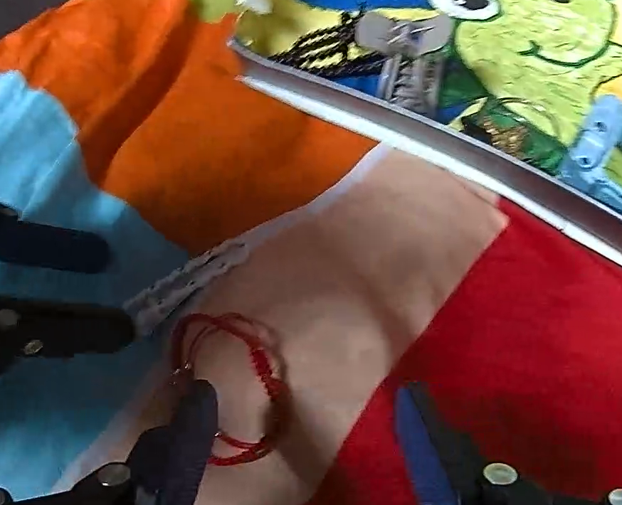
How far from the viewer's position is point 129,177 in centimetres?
21.9

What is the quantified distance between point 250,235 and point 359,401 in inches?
3.24

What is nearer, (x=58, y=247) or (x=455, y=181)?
(x=58, y=247)

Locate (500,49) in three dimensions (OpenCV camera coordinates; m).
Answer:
(0.122, -0.133, 0.243)

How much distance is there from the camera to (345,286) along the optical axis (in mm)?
180

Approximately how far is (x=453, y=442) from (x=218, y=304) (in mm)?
102

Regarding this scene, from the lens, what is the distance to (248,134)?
0.24 meters

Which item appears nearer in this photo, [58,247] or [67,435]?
[67,435]

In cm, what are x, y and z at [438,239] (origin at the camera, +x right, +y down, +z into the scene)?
(6.0, -0.7, 20.0)

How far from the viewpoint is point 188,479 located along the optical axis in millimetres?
83

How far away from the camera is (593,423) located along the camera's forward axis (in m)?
0.13

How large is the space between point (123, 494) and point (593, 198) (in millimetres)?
198

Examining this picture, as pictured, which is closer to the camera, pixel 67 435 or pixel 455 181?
pixel 67 435

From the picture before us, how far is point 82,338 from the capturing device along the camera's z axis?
13.1 cm

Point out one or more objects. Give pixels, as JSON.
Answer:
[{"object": "red braided cord bracelet", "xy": [243, 390]}]

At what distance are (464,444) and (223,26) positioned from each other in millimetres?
363

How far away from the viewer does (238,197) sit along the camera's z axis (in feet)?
0.68

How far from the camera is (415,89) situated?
9.16 inches
